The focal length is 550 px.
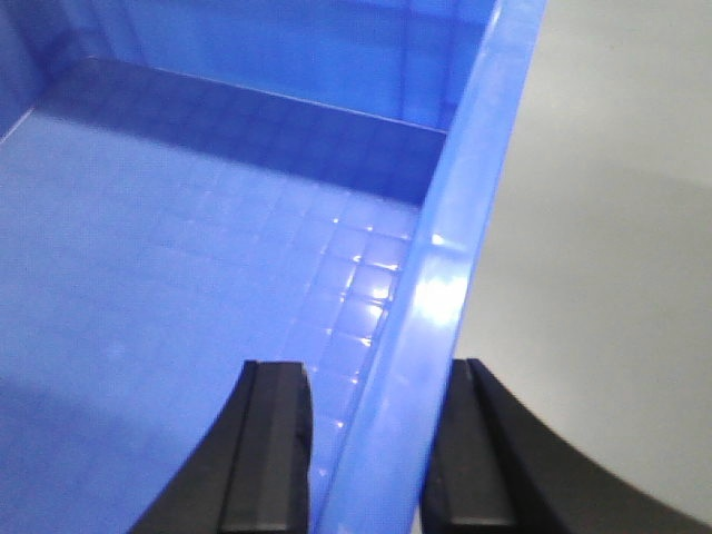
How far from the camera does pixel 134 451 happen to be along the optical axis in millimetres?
263

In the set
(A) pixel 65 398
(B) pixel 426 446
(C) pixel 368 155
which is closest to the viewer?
(B) pixel 426 446

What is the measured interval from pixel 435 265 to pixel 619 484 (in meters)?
0.070

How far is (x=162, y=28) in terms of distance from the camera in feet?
1.202

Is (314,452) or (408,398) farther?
(314,452)

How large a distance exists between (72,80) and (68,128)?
0.051 m

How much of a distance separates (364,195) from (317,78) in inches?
3.51

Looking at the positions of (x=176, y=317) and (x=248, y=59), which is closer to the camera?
(x=176, y=317)

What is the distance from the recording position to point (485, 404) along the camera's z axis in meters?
0.099

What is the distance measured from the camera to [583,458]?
0.079 metres

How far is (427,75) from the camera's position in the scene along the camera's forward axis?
323mm

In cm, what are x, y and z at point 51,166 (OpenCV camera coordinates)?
(-19.1, -5.3, 34.8)

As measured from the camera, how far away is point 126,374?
262 millimetres

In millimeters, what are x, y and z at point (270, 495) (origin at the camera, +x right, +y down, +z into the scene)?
(-12, 35, 79)

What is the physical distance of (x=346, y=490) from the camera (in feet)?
0.364

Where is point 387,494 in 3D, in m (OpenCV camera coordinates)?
(0.006, 0.047, 0.107)

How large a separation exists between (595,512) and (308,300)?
233 mm

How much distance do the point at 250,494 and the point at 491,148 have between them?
11.4cm

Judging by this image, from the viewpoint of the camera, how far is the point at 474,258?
0.147 meters

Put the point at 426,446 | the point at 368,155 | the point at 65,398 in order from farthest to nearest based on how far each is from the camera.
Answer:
the point at 368,155, the point at 65,398, the point at 426,446

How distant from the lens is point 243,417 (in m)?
0.095

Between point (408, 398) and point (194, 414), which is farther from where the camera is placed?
point (194, 414)

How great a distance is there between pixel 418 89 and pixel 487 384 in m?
0.263
